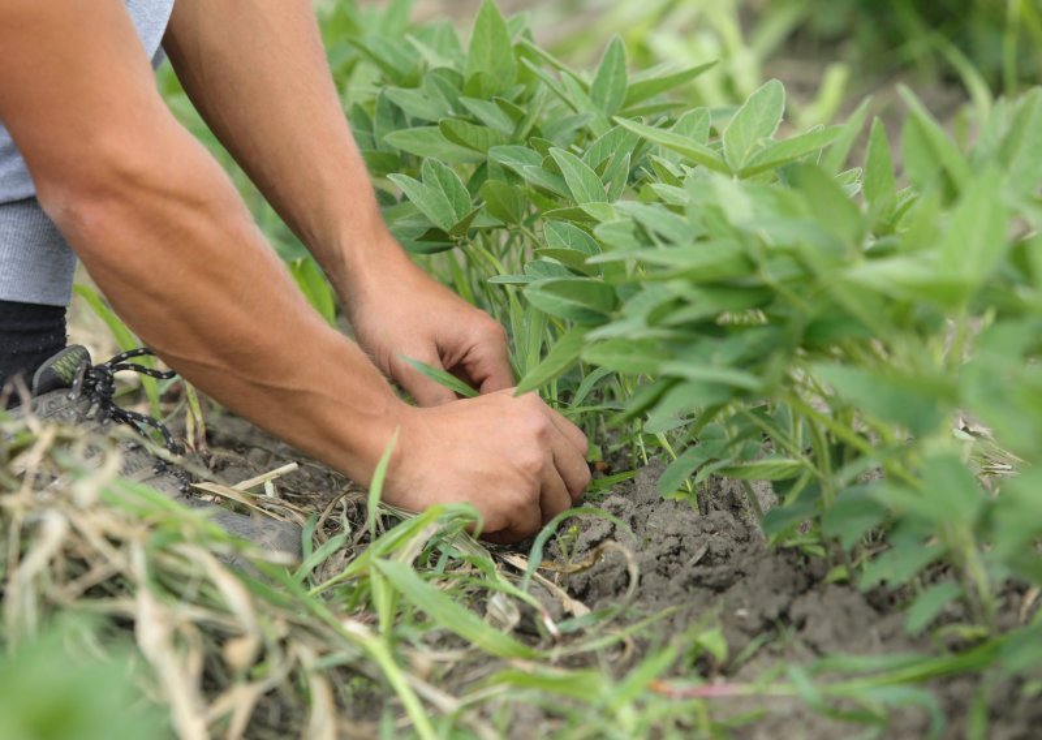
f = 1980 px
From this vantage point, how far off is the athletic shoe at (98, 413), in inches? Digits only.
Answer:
49.1
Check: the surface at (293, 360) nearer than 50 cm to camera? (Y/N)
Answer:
N
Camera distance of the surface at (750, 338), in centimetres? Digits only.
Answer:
98.7
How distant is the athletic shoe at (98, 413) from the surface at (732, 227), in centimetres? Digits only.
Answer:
46.9
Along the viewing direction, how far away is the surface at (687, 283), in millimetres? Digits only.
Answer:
986
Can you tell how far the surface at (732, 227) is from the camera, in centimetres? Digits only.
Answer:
98.0
